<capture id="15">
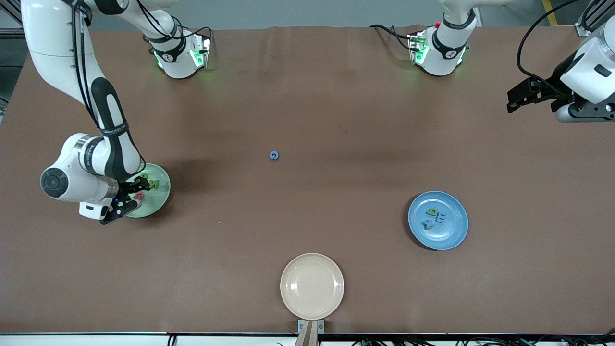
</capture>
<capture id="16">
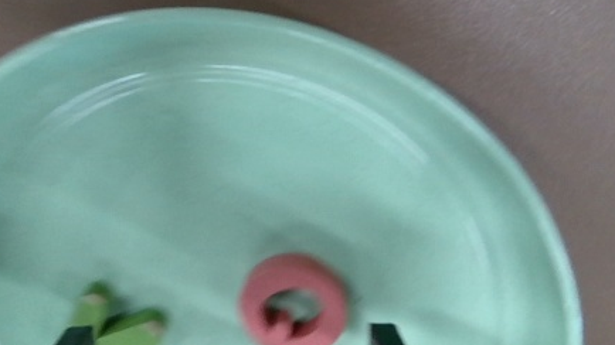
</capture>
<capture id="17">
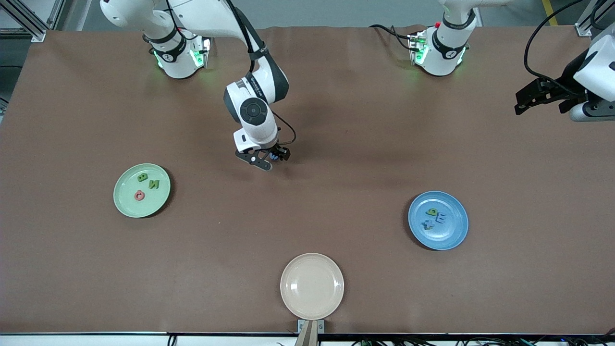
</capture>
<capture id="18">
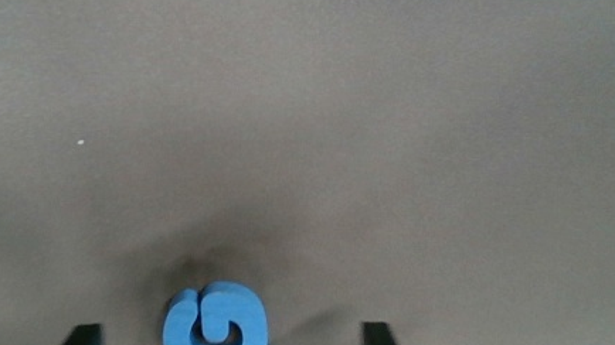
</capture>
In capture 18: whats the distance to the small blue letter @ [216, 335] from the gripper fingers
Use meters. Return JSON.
{"answer_m": 0.005}
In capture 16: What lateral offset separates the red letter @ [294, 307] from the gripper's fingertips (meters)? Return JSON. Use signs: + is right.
{"right_m": 0.019}
